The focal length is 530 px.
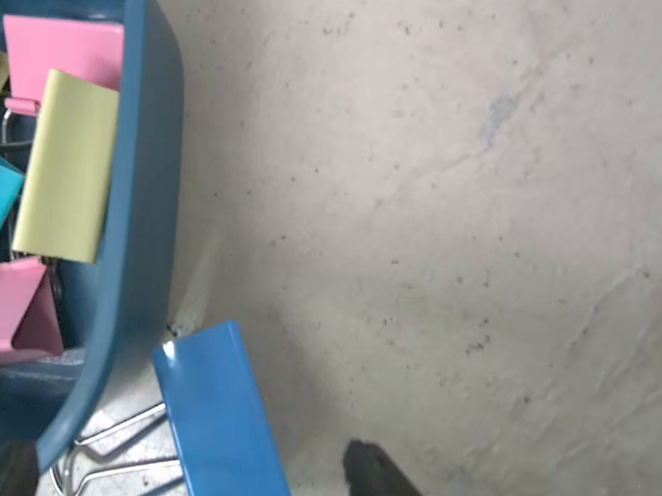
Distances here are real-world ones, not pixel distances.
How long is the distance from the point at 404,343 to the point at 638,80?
0.311 ft

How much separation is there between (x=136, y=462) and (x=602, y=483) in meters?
0.129

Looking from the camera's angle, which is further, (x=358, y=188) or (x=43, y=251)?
(x=358, y=188)

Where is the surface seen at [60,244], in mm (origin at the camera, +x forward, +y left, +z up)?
(137, 76, 0)

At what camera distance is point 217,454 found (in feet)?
0.460

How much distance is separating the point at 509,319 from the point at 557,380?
0.69 inches

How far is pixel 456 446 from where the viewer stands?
16.7 cm

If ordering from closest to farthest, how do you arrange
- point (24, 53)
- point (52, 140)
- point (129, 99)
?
1. point (129, 99)
2. point (52, 140)
3. point (24, 53)

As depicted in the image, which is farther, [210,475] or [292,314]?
[292,314]

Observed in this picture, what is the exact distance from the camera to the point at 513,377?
16.7cm

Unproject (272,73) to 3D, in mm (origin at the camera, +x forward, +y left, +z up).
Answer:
(178, 20, 56)

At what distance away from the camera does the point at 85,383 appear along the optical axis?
10.8 cm

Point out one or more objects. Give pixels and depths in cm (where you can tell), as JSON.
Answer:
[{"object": "desk", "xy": [505, 121], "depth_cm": 17.2}, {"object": "storage box", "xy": [158, 121]}]

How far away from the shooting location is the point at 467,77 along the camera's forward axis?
0.174 meters

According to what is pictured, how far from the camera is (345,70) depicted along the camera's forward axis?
0.177m

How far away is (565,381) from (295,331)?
72mm

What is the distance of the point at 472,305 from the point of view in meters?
0.169

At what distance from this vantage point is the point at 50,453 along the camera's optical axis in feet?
0.352
